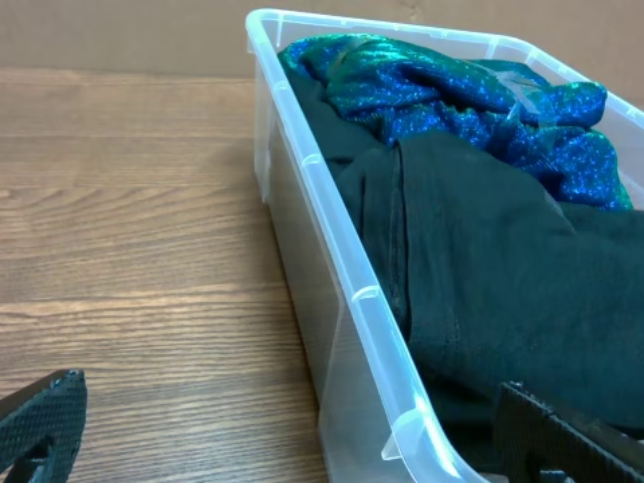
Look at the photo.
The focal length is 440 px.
the container located at column 392, row 411 offset from fingertips (m):
right 0.027, down 0.018 and forward 0.012
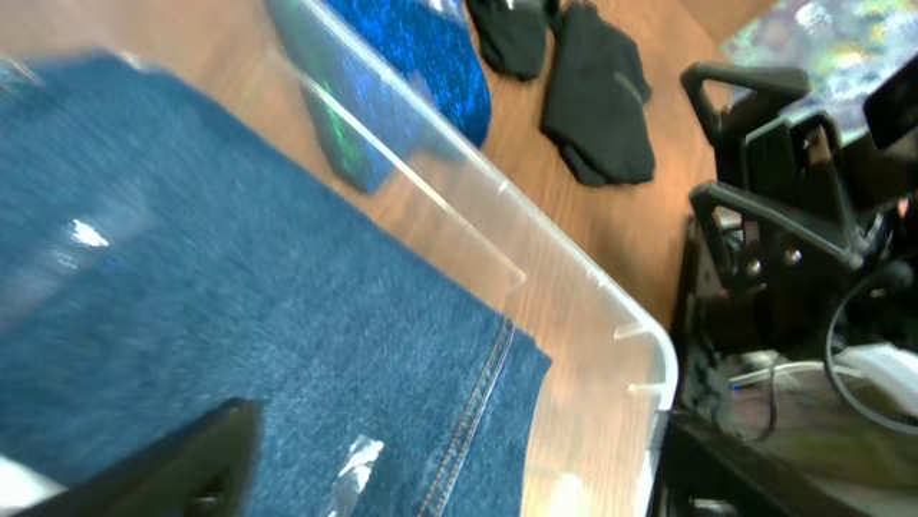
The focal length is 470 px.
the blue sparkly garment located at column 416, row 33 offset from fingertips (m):
left 0.035, up 0.071 and forward 0.337
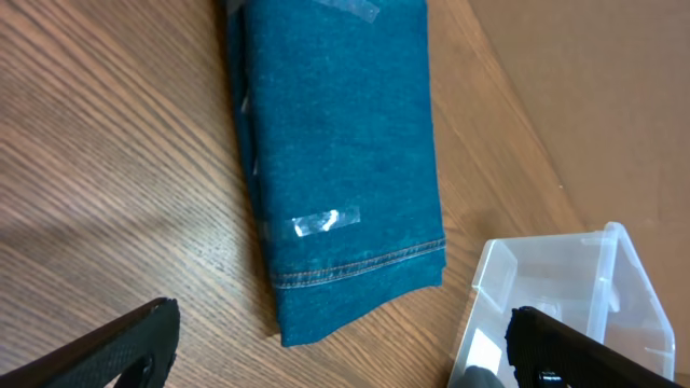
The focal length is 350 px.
the jeans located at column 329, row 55 offset from fingertips (m):
left 0.011, up 0.053 and forward 0.175
